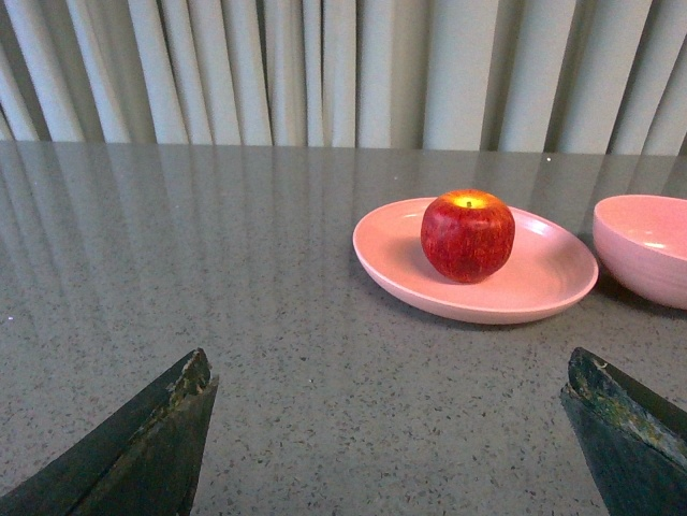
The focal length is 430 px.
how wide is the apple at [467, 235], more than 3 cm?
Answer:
yes
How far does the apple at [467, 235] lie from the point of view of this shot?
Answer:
30.8 cm
